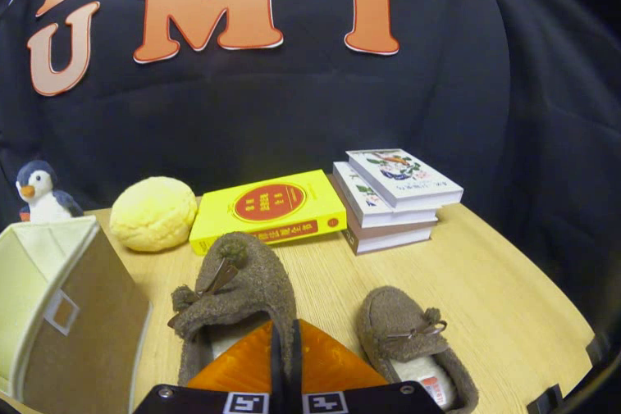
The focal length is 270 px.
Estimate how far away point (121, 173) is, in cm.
65.1
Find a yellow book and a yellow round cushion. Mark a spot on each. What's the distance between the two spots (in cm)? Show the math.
Yellow book: at (285, 207), depth ≈ 45.0 cm
Yellow round cushion: at (153, 207), depth ≈ 38.6 cm
Gap across the image ≈ 20.5 cm
Depth gap = 45.0 − 38.6 = 6.4 cm
Distance = √(gap across the image² + depth gap²) = √(20.5² + 6.4²) = 21.5 cm
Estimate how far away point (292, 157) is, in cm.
68.9
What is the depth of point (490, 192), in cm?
77.1
